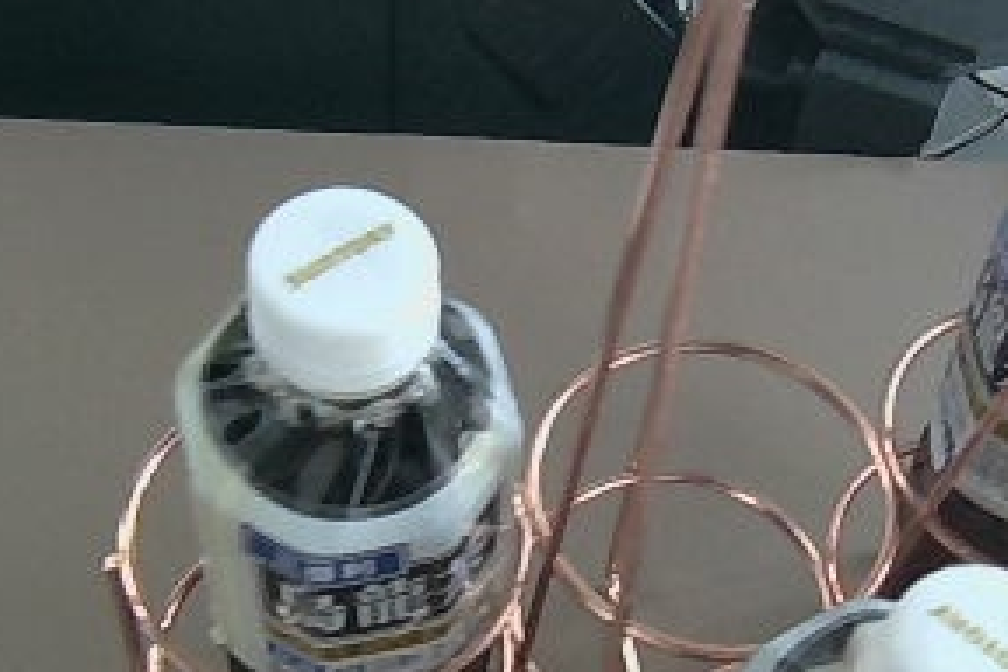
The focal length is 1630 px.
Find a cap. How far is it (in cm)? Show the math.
Pixel: (348, 295)
Edges: (344, 187), (344, 397)
Size in the image = 397 - 187 = 210 px
Real size: about 3.4 cm
Distance = focal length * real size / size in the image = 1630 * 3.4 / 210 = 26.4 cm
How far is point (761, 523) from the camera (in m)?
0.514
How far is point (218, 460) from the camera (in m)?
0.285
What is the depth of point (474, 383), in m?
0.295
